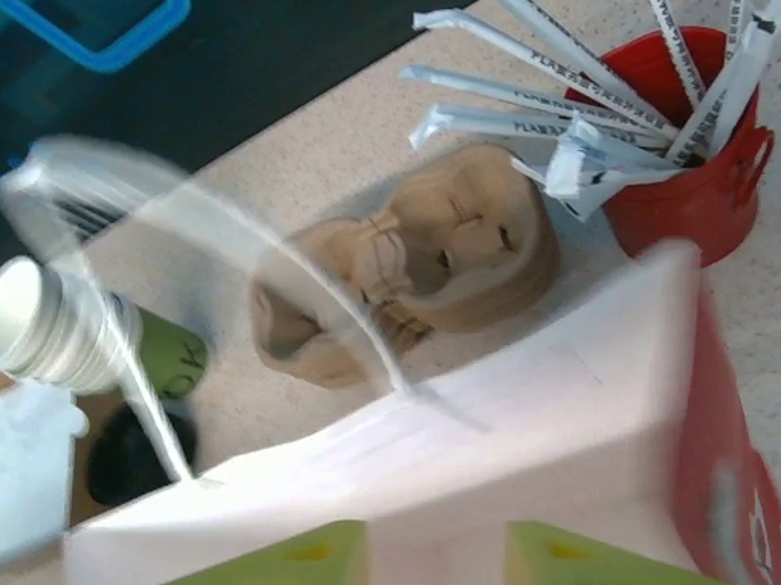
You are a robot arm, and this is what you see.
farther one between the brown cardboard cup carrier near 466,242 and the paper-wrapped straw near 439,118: brown cardboard cup carrier
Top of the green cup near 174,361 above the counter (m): 0.09
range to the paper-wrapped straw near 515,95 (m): 0.31
